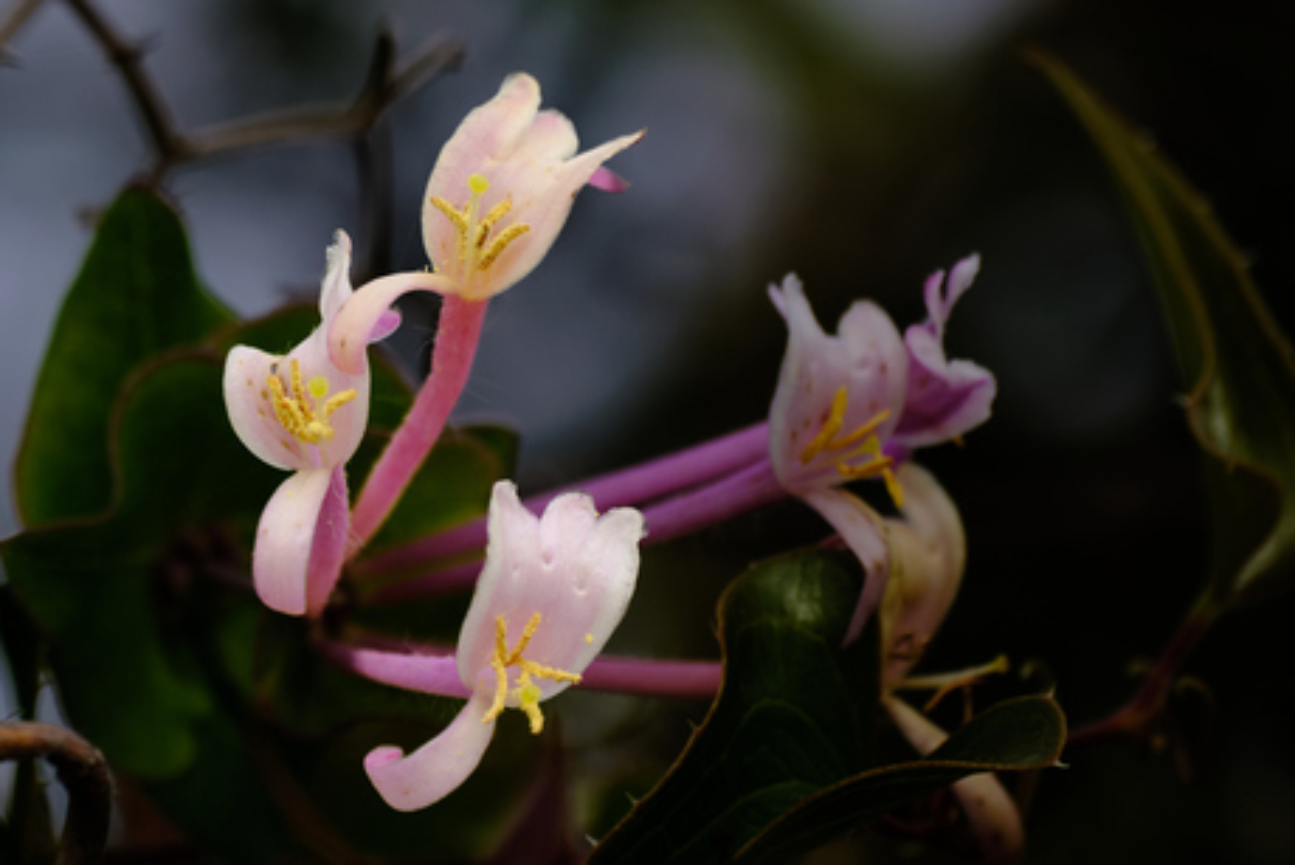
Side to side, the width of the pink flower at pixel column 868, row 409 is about 0.6 inches.
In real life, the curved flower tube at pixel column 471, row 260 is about 1.3 inches long.
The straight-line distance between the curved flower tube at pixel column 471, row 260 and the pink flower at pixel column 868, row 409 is 1.2 inches.
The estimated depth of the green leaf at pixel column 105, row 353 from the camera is 6.8 inches.
